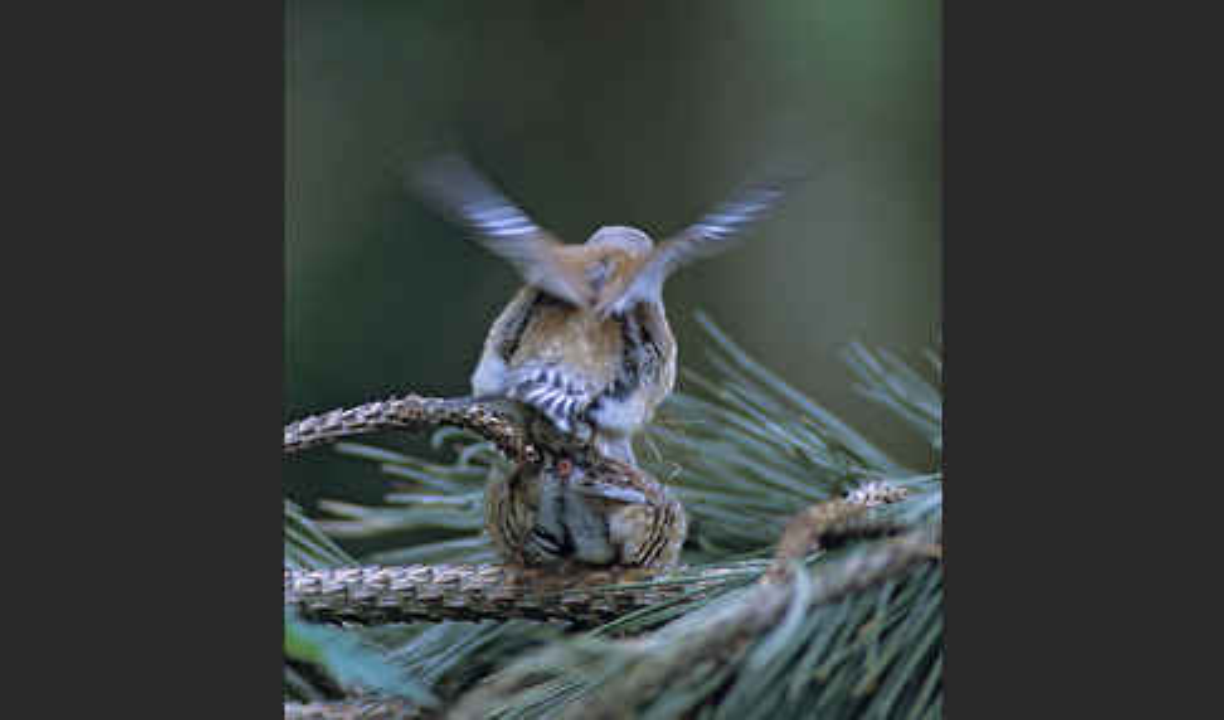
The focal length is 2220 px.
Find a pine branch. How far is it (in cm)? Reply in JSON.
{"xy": [492, 590], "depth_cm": 76.4}
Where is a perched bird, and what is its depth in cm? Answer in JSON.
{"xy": [583, 305], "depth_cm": 78.3}
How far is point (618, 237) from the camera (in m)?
0.794
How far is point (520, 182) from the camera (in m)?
0.836
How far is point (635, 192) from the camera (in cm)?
82.5
